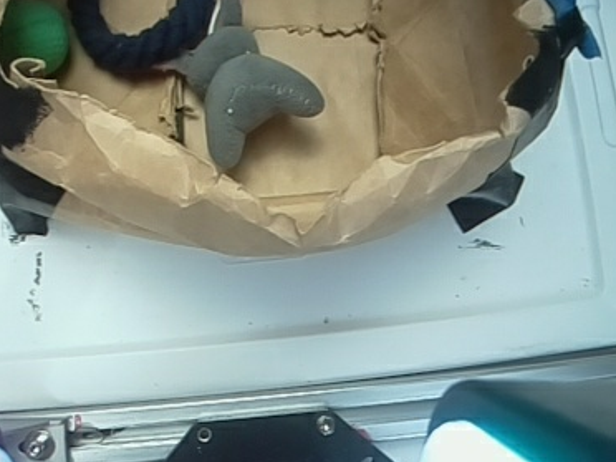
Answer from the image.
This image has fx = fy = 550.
**Question:** The white tray seen at (245, 315) — depth? Use cm. Roughly is fine. Digits only.
**Answer:** 27

**Question:** The small dark green ball seen at (33, 33) — depth? Use cm. Roughly is fine. Digits only.
**Answer:** 24

**Question:** Point (262, 178) — depth? Use cm. Roughly is fine. Digits only.
**Answer:** 28

